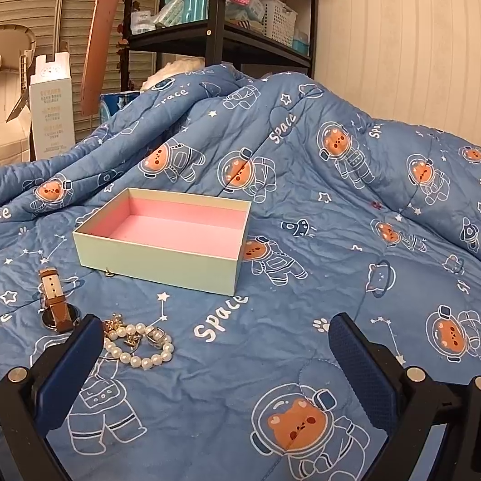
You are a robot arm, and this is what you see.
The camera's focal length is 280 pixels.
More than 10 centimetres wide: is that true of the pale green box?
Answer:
yes
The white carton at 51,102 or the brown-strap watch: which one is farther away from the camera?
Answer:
the white carton
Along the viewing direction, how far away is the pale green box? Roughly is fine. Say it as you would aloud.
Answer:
twenty-nine centimetres
